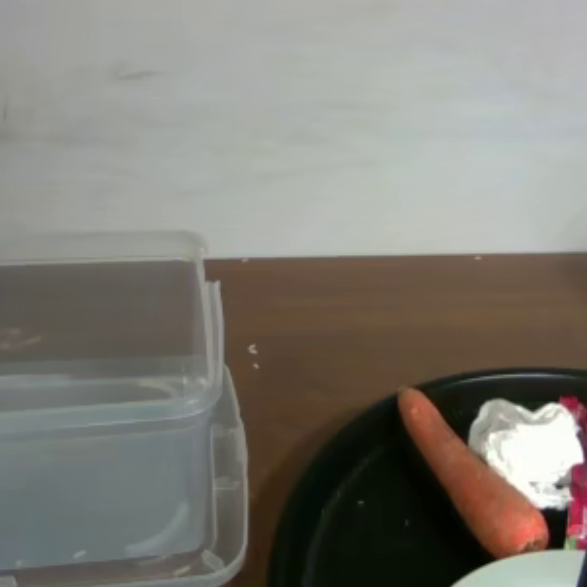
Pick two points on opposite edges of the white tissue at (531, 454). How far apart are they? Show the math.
Real size ≈ 5.6 cm
Opposite edges: (475, 450), (582, 458)
Size in the image = √((582 − 475)² + (458 − 450)²) = 107 px
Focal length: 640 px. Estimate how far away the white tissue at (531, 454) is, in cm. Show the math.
Distance = focal length × real size ÷ size in the image = 640 × 5.6 ÷ 107 = 33.5 cm
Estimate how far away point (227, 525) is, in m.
0.32
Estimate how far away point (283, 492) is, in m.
0.35
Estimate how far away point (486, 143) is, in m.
0.60
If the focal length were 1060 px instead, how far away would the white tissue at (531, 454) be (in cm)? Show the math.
Distance = focal length × real size ÷ size in the image = 1060 × 5.6 ÷ 107 = 55.5 cm
